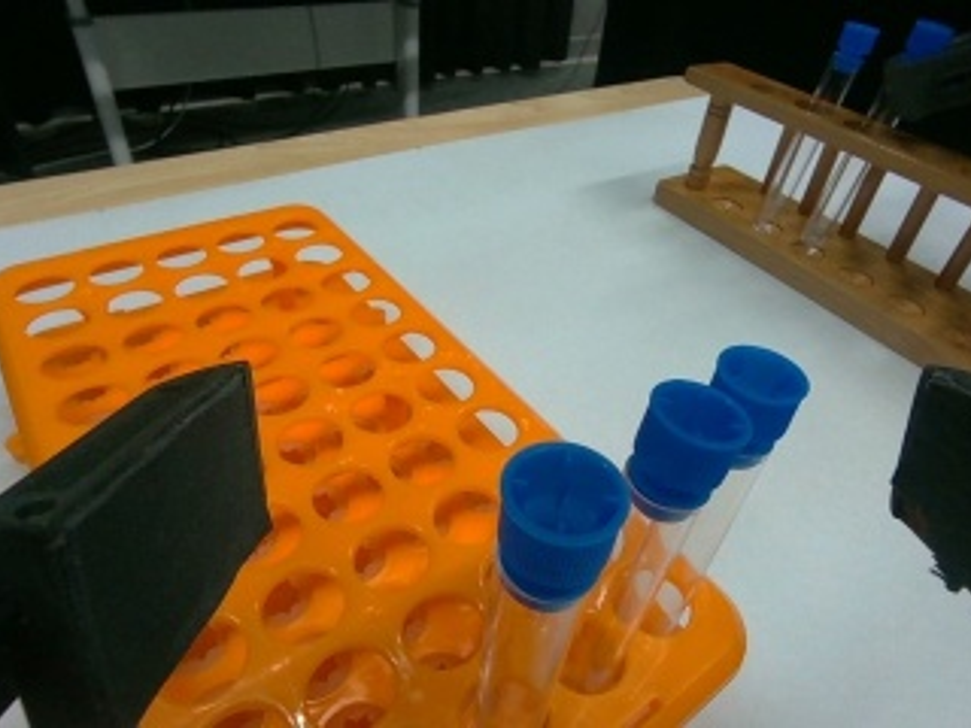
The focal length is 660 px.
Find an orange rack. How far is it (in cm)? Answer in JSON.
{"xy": [335, 644], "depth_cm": 14.0}
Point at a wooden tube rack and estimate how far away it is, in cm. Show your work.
Pixel: (905, 304)
Edges: (863, 328), (934, 147)
Span in the image = sqrt((934 - 863)^2 + (328 - 147)^2) = 194 px
Actual span: about 9.0 cm
Distance = focal length * actual span / span in the image = 660 * 9.0 / 194 = 30.6 cm
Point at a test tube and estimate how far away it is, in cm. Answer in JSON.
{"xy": [562, 514], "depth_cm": 8.3}
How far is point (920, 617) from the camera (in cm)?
21.6
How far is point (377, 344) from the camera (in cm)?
21.9
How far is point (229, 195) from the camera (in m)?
0.381
